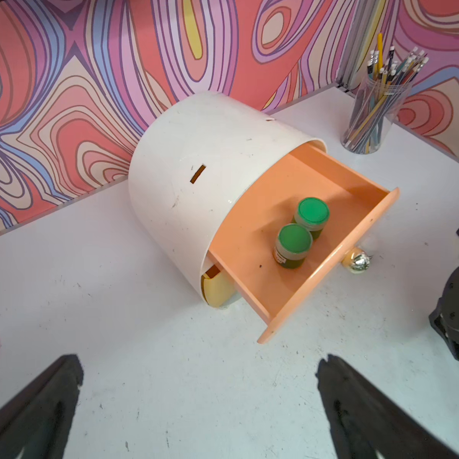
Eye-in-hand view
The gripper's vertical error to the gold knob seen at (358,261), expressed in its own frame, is 5 cm down.
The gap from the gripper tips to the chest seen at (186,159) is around 23 cm.
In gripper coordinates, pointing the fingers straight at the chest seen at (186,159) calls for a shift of 1 cm to the left and 2 cm up.
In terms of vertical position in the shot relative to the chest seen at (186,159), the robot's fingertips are further down.
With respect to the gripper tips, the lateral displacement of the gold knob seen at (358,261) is 15 cm to the right.
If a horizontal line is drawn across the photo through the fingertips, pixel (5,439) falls below it.
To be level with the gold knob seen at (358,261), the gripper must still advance 13 cm.
